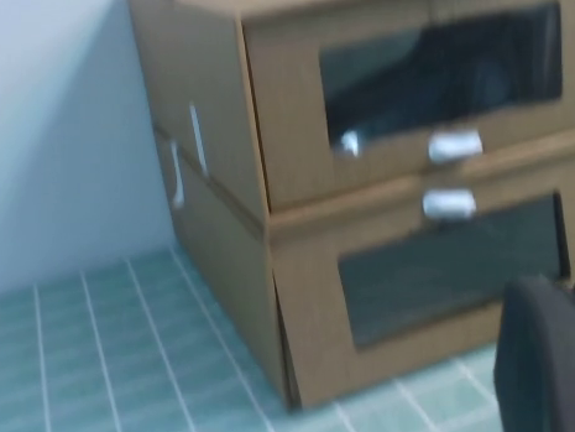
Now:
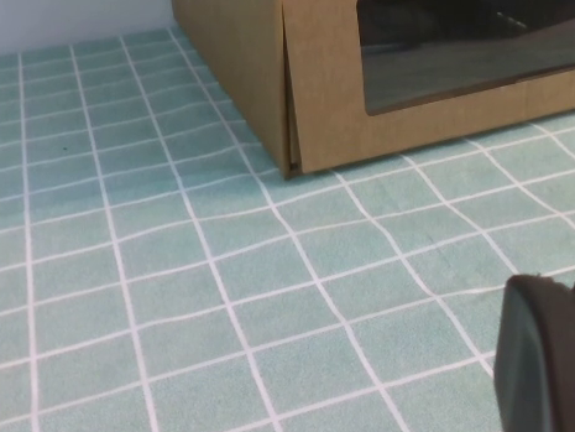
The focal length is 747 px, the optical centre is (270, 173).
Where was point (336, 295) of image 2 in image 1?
out of view
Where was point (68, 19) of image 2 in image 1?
[79, 247]
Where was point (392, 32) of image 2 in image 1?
[371, 279]
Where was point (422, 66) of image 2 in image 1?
[401, 303]
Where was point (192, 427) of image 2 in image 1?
out of view
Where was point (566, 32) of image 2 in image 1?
[526, 259]
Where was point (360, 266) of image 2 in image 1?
out of view
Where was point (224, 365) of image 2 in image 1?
out of view
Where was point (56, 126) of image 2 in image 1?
[73, 367]
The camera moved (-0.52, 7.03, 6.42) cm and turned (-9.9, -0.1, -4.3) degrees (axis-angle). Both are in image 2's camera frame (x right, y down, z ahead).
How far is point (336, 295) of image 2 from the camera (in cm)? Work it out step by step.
Match in image 1: out of view, so can't triangulate
Depth ≈ 36.8 cm
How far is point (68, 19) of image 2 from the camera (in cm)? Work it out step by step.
Match in image 1: (79, 247)
Lens distortion: small
Without the rotation = (79, 247) rotated by (9.9, 0.1, 4.3) degrees = (80, 103)
Shift in y = 103 - 19 = 84 px
Pixels from centre = 103 - 173 = -70 px
Depth = (focal length × move down - pixels from centre × move ahead) / shift = (747 × 7.03 - (-70) × 6.42) / 84 = (5251.41 - (-449.4)) / 84 = 5700.81 / 84 = 67.9 cm
